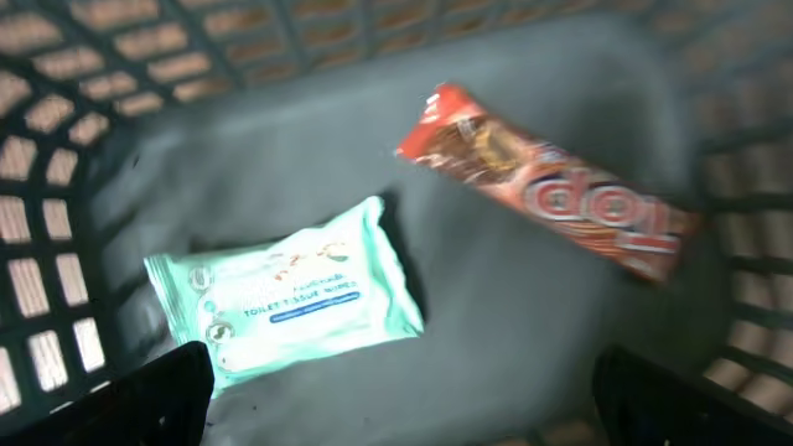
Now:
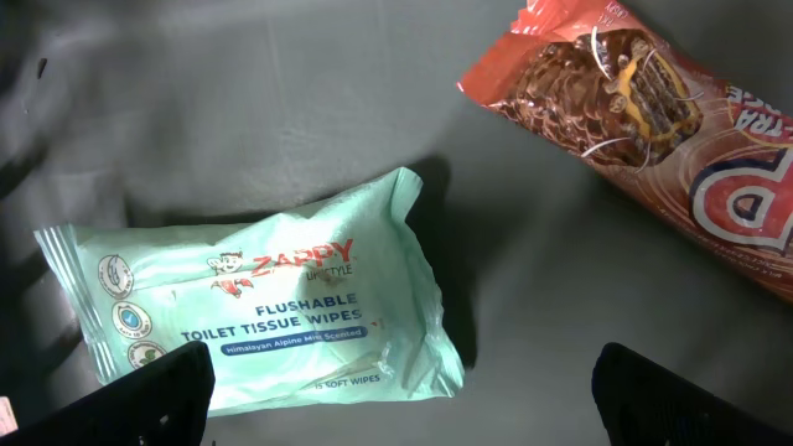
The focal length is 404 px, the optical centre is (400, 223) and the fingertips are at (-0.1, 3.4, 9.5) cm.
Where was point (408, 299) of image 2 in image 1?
[383, 271]
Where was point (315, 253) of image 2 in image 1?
[326, 248]
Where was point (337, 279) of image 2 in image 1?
[340, 263]
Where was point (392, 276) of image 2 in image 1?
[372, 258]
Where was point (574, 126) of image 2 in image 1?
[462, 166]
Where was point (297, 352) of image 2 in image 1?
[317, 314]
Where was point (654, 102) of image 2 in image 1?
[501, 149]
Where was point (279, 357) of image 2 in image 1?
[306, 319]
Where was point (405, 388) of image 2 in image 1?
[387, 331]
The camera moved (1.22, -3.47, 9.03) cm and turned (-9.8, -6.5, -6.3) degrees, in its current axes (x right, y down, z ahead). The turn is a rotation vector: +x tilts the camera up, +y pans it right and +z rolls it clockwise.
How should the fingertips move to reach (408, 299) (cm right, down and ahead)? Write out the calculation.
Same point in image 1: (383, 271)
Lens distortion: small
Without the rotation = (383, 271) rotated by (9.8, 6.5, 6.3) degrees = (428, 202)
Disparity in y = 202 - 299 = -97 px
Pixels from centre = 202 - 223 = -21 px
Depth = (focal length * move down - pixels from centre * move ahead) / disparity = (404 * (-3.47) - (-21) * 9.03) / (-97) = (-1401.88 - (-189.63)) / (-97) = -1212.25 / (-97) = 12.5 cm
Right of the camera = (x - centre x) * depth / focal length = (408 - 400) * 12.5 / 404 = 0.2 cm
Down from the camera = (y - centre y) * depth / focal length = (299 - 223) * 12.5 / 404 = 2.4 cm
Offset = (right, down, depth) - fingertips = (0.2, 2.4, 12.5) - (-0.1, 3.4, 9.5) = (0.3, -1.0, 3.0) cm
Between the fingers? no
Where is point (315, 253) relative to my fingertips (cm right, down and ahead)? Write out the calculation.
Same point in image 1: (326, 248)
Lens distortion: small
Without the rotation = (326, 248) rotated by (9.8, 6.5, 6.3) degrees = (374, 173)
Disparity in y = 173 - 253 = -80 px
Pixels from centre = 173 - 223 = -50 px
Depth = (focal length * move down - pixels from centre * move ahead) / disparity = (404 * (-3.47) - (-50) * 9.03) / (-80) = (-1401.88 - (-451.5)) / (-80) = -950.38 / (-80) = 11.9 cm
Right of the camera = (x - centre x) * depth / focal length = (315 - 400) * 11.9 / 404 = -2.5 cm
Down from the camera = (y - centre y) * depth / focal length = (253 - 223) * 11.9 / 404 = 0.9 cm
Offset = (right, down, depth) - fingertips = (-2.5, 0.9, 11.9) - (-0.1, 3.4, 9.5) = (-2.4, -2.5, 2.4) cm
Between the fingers? no
